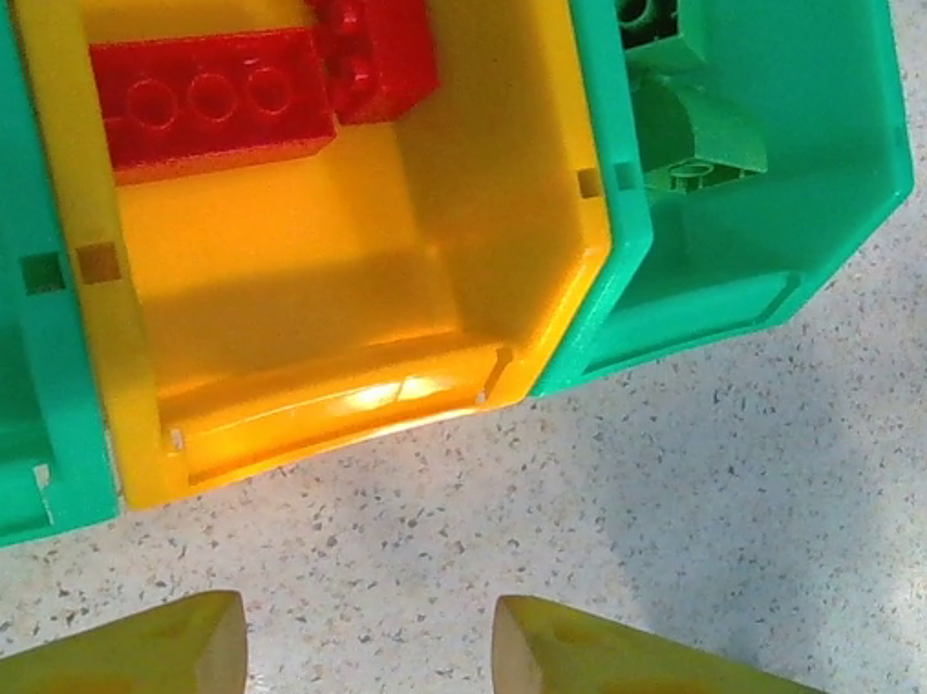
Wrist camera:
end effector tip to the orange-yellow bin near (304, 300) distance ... 0.140 m
